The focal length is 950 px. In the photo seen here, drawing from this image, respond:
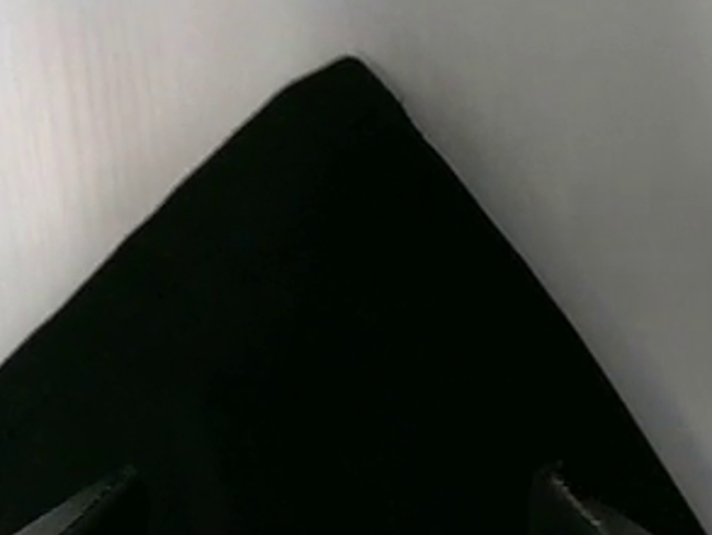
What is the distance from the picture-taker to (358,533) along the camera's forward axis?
0.525 ft

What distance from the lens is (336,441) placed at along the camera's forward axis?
0.17 metres

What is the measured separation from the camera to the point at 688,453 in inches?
5.92

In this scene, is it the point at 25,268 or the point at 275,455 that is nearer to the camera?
the point at 275,455

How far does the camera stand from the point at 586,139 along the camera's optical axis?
0.15m

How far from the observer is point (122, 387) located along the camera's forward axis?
0.595ft

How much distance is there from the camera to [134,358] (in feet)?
0.59

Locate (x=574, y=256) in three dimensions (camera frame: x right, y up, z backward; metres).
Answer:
(0.035, 0.002, -0.155)

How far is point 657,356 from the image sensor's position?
0.15 metres

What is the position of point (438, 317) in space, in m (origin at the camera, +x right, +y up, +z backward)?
(0.014, -0.009, -0.159)

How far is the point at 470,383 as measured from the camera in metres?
0.16

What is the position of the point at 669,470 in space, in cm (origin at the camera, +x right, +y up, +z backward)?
(5.1, -3.3, -15.2)

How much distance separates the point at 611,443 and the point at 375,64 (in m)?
0.07

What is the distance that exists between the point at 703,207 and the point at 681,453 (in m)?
0.04

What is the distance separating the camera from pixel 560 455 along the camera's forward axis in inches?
6.02

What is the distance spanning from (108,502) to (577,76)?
0.315 ft

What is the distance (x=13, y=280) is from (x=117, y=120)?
0.04 meters

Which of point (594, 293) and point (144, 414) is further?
point (144, 414)

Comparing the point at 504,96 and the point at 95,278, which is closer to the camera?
the point at 504,96

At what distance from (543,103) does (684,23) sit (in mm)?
24

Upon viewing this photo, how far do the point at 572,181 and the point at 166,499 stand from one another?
0.308 feet
